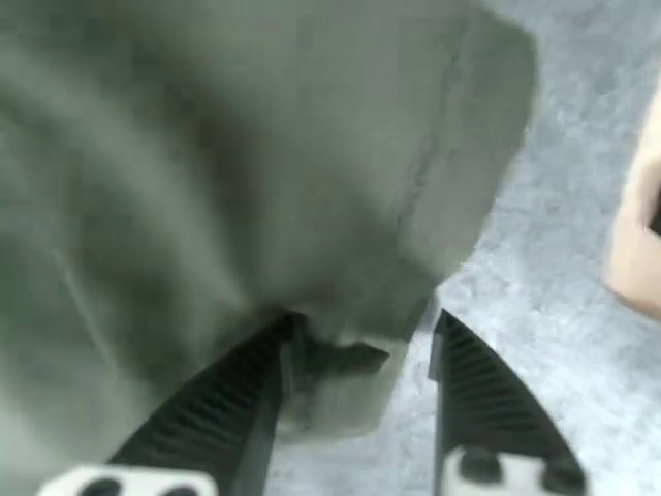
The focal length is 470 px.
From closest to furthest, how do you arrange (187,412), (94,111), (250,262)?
(187,412) < (94,111) < (250,262)

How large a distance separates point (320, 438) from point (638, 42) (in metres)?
0.132

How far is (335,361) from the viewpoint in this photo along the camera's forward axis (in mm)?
137

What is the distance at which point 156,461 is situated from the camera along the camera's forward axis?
0.263ft

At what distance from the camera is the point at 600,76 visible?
100mm

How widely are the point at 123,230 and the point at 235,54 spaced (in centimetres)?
5.5

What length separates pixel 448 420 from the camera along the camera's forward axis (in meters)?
0.088

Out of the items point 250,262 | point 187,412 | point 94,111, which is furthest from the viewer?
point 250,262

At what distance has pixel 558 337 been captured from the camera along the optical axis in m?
0.137

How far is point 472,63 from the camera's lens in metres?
0.124

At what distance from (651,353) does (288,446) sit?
0.115m

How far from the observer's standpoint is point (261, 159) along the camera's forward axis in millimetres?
125

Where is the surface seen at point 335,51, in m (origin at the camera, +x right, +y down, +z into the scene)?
(0.002, -0.050, 0.117)

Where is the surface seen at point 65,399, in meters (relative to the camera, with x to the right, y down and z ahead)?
(-0.077, 0.044, 0.138)

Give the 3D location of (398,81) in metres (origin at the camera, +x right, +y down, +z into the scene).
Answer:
(0.018, -0.044, 0.123)

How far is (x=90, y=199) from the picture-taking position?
0.395 feet

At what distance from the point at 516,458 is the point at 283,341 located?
62 mm

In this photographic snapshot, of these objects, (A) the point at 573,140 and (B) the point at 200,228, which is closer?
(A) the point at 573,140

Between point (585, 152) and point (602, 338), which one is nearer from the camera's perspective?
point (585, 152)

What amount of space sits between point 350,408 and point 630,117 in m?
0.105

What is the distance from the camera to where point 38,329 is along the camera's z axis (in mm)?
128

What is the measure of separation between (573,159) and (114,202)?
114 mm

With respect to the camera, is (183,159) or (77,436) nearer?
(183,159)
